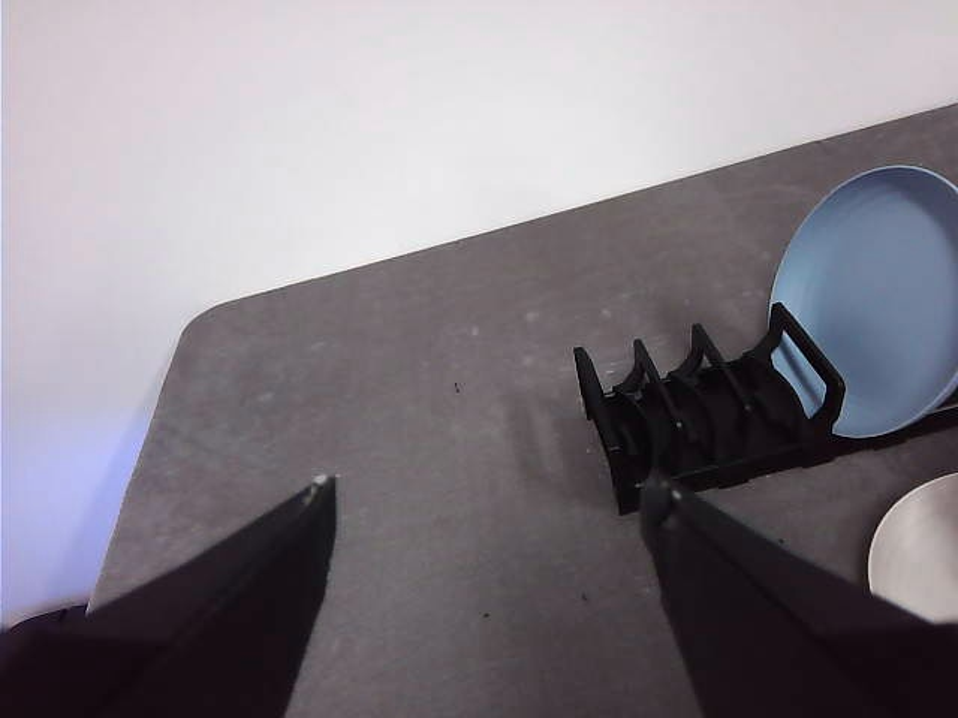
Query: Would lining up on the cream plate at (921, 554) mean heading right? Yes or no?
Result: Yes
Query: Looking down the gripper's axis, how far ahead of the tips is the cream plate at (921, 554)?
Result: 0.266 meters
